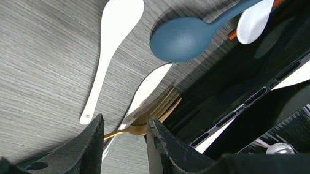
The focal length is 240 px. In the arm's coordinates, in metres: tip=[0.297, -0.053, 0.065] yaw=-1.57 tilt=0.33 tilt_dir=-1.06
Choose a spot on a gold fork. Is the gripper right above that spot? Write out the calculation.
Gold fork: pixel (137, 130)
Spot straight below the gripper: (108, 70)
Error right in the image ≈ 0.021 m
Error up in the image ≈ -0.062 m
Image right, in the arm's axes = (cos(yaw), sin(yaw)) = (cos(-1.57), sin(-1.57)) = (0.001, -1.000)
Image up, in the arm's axes = (-sin(yaw), cos(yaw)) = (1.000, 0.001)
Move = error right × image right + error up × image up = 0.021 × (0.001, -1.000) + (-0.062) × (1.000, 0.001) = (-0.062, -0.021) m
Goal = tip + move = (0.297, -0.053) + (-0.062, -0.021) = (0.235, -0.074) m
Distance to move = √((-0.062)² + (-0.021)²) = 0.065 m
Lined up (within 0.02 m)? 0.065 ≥ 0.02, so no
